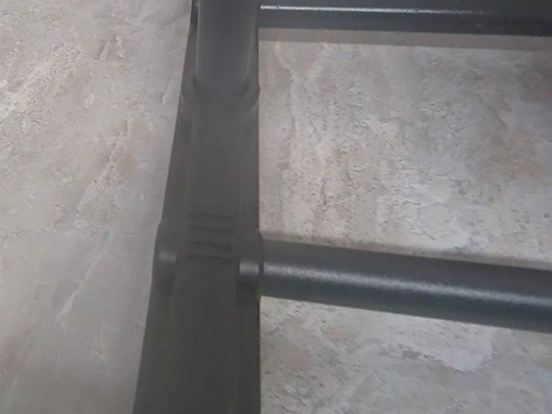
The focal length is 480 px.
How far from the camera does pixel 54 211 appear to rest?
0.198 m

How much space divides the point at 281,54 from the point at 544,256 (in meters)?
0.148

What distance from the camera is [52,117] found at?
23.2 cm

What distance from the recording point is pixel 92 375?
161mm

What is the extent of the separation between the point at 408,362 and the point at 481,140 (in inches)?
4.62

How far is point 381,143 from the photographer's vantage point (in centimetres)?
25.3

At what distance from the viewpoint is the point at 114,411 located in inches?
6.14

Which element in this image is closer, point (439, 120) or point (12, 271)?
point (12, 271)

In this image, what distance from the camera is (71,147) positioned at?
8.70 inches

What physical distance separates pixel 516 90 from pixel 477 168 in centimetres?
6.0

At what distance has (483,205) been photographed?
0.786 ft

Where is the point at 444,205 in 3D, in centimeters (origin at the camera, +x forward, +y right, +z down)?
(23.6, 6.4, -0.1)

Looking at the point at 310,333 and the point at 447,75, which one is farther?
the point at 447,75

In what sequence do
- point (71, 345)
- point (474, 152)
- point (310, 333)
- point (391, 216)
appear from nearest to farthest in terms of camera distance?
point (71, 345) < point (310, 333) < point (391, 216) < point (474, 152)

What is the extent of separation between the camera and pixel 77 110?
23.7cm

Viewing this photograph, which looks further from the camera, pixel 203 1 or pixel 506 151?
pixel 506 151

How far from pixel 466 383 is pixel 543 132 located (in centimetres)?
13.1

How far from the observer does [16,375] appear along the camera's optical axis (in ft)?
0.508

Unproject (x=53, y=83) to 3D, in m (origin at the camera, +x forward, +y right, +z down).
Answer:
(0.248, -0.125, -0.067)

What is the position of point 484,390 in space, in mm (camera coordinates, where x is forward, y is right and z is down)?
(190, 62, 55)

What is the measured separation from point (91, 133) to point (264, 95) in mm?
94

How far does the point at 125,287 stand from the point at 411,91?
0.581ft

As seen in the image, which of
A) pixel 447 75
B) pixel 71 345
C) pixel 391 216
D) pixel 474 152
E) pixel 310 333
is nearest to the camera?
pixel 71 345
